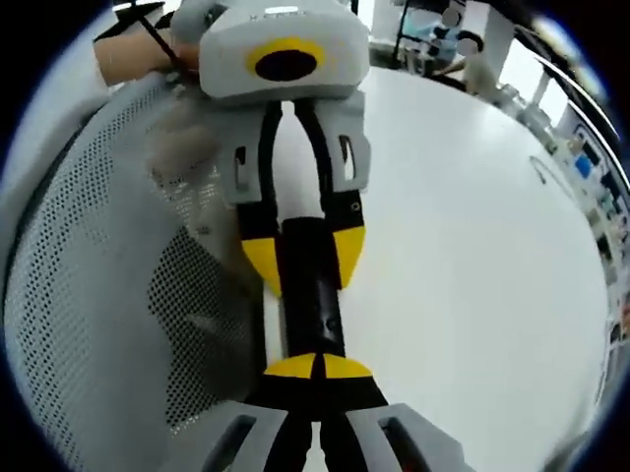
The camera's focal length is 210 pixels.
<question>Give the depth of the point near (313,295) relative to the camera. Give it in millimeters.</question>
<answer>137 mm.</answer>
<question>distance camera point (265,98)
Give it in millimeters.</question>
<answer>85 mm.</answer>
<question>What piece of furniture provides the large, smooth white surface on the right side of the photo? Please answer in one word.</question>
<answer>Table</answer>
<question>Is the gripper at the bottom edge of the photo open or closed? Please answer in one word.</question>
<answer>Closed</answer>
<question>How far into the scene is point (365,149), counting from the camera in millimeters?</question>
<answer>108 mm.</answer>
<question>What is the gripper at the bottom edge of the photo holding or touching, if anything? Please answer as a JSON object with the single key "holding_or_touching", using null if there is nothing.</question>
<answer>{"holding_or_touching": "elongated black object"}</answer>
